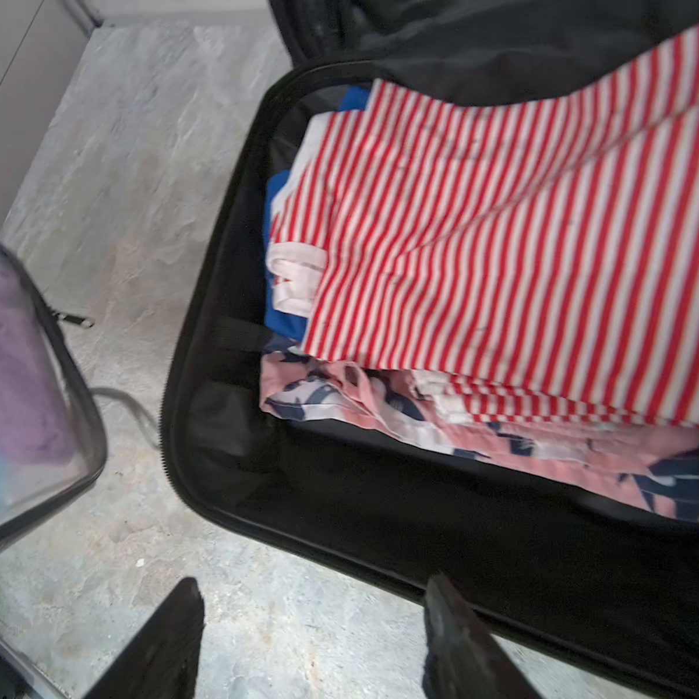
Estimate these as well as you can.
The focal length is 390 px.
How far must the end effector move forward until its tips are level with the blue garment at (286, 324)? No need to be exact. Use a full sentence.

Looking down the gripper's axis, the fingertips are behind the blue garment at (286, 324) by 232mm.

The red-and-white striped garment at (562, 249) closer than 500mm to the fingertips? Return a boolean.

True

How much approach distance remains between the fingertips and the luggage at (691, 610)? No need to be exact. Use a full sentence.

For the fingertips to be even with the luggage at (691, 610), the arm must advance 70mm.

